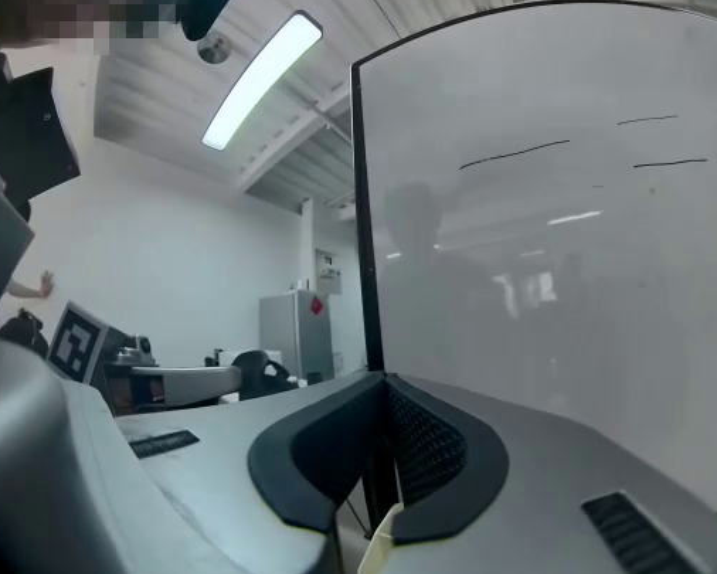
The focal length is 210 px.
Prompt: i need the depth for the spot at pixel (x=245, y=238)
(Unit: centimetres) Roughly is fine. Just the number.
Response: 244

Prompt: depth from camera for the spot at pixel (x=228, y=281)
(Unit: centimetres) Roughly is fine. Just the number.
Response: 223

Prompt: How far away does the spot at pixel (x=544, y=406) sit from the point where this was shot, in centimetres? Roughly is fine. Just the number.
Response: 14

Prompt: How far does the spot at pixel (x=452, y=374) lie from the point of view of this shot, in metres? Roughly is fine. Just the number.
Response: 0.19

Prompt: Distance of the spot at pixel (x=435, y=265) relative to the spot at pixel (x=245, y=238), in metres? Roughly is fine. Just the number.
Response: 2.71

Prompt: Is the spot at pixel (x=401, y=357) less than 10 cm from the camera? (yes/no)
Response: no

